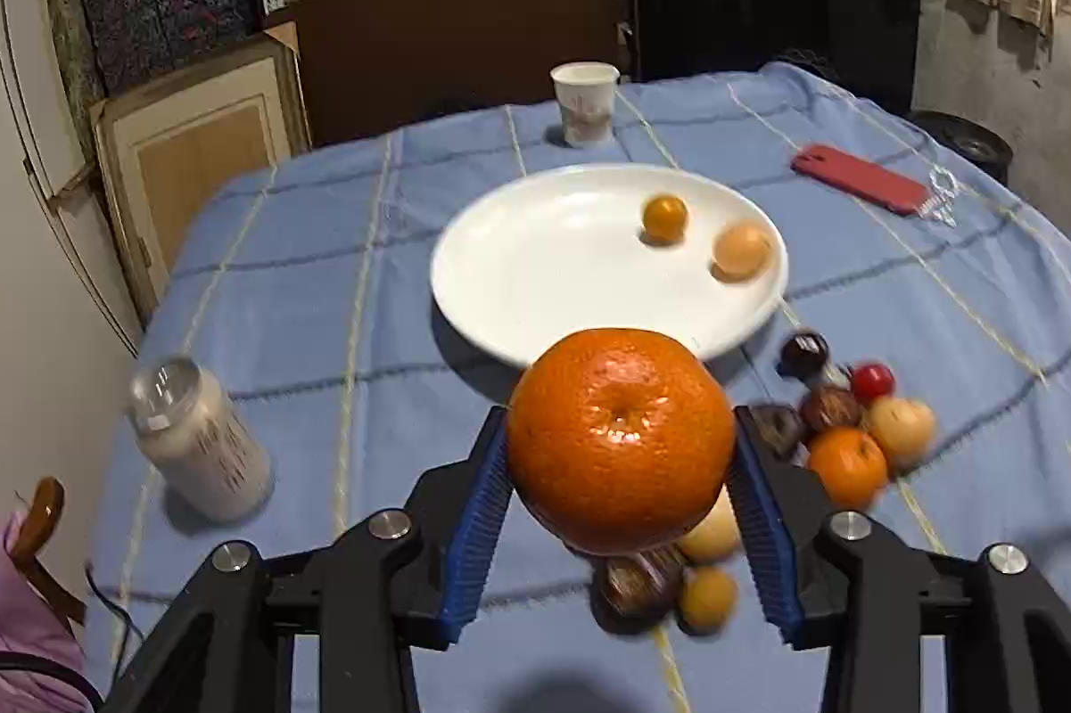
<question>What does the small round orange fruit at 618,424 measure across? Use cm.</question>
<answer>It measures about 4.3 cm.</answer>
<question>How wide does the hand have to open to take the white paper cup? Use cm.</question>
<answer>5.9 cm, roughly.</answer>
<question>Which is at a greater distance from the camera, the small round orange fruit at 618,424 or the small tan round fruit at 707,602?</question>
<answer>I think the small tan round fruit.</answer>
